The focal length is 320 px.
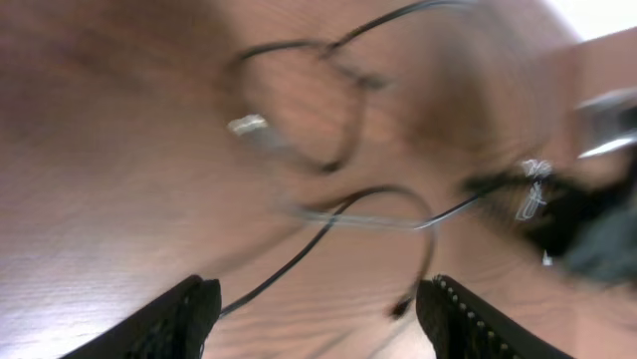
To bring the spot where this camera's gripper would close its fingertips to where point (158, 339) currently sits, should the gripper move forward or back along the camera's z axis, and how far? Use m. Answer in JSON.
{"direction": "back", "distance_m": 0.026}

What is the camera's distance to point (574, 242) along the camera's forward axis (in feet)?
0.698

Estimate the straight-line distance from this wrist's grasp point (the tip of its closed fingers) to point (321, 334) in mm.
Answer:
212

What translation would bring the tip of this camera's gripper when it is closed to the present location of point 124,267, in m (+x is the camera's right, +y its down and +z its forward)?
(-0.114, 0.018, 0.094)

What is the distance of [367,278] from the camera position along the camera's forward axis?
0.317 meters

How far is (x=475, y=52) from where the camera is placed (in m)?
0.452

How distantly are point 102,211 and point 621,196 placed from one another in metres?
0.314

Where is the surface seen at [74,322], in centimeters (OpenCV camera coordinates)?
(-13.4, 7.7, 17.4)

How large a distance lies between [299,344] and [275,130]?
17.6cm

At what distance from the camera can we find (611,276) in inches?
8.31

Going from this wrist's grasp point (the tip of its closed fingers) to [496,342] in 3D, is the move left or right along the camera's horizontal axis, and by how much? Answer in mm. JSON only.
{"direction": "right", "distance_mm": 36}

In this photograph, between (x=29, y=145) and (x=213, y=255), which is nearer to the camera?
(x=29, y=145)

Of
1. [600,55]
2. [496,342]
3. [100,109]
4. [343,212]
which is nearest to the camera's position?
[496,342]

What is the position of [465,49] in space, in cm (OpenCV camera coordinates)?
(19.6, -17.7, 43.6)

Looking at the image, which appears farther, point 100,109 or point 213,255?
point 213,255

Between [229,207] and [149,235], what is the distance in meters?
0.053

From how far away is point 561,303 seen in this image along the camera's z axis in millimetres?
693

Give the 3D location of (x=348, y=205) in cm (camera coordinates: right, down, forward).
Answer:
(2.6, 2.4, 30.1)

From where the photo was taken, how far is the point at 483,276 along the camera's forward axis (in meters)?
0.467

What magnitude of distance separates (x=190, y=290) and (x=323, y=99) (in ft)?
0.735

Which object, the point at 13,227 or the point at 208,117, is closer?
the point at 13,227

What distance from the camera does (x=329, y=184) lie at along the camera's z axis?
0.286 meters

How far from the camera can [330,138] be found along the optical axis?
0.287 m

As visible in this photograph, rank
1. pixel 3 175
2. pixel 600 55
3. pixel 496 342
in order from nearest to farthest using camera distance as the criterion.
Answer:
1. pixel 496 342
2. pixel 3 175
3. pixel 600 55

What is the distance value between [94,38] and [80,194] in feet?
0.288

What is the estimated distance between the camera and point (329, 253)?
0.287 metres

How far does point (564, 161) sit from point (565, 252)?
24.45 inches
